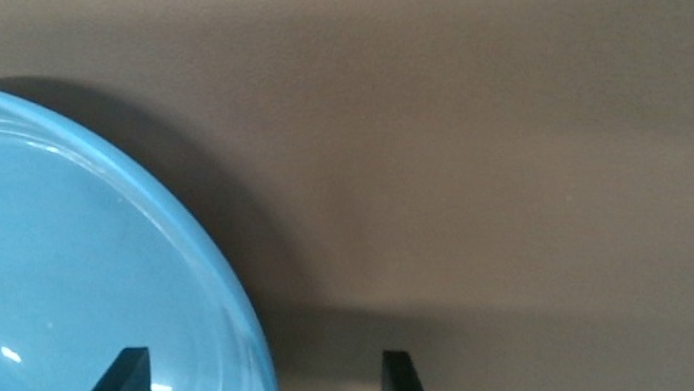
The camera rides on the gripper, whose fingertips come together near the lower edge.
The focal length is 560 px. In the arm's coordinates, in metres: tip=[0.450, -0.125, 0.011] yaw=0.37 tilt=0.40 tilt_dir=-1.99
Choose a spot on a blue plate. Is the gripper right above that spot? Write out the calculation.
Blue plate: at (17, 251)
Going straight down, the gripper lands at: (269, 375)
Gap right in the picture ≈ -0.098 m
Gap up in the picture ≈ 0.020 m
Picture right, in the arm's axes = (cos(yaw), sin(yaw)) = (cos(0.37), sin(0.37)) = (0.932, 0.362)
Picture up, in the arm's axes = (-sin(yaw), cos(yaw)) = (-0.362, 0.932)
Move = gap right × picture right + gap up × picture up = -0.098 × (0.932, 0.362) + 0.020 × (-0.362, 0.932) = (-0.099, -0.017) m
New position = tip + move = (0.450, -0.125) + (-0.099, -0.017) = (0.351, -0.142) m
Length of the move = √((-0.099)² + (-0.017)²) = 0.100 m
Lined up (within 0.02 m)? 0.100 ≥ 0.02, so no
